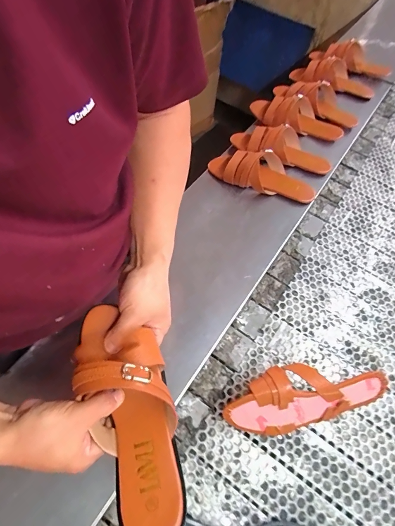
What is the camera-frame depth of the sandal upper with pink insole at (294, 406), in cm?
46.8
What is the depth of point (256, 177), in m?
0.64
